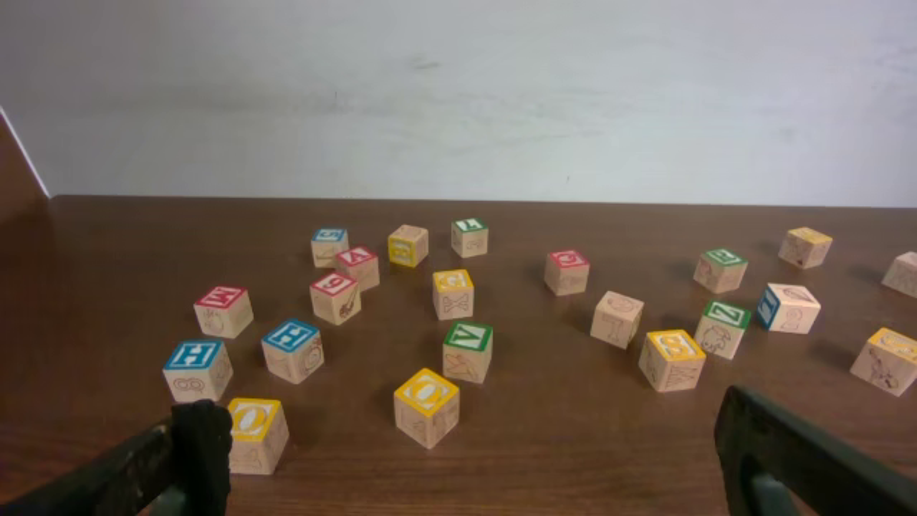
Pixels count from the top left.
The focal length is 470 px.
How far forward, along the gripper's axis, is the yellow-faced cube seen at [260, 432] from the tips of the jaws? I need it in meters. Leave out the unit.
0.122
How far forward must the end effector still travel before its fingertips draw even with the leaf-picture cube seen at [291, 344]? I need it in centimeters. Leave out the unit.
20.1
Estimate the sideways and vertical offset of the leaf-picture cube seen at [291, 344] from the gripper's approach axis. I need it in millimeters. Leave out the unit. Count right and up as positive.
[-119, -130]
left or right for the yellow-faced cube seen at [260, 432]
left
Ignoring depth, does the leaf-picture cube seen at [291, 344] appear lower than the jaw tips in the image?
no
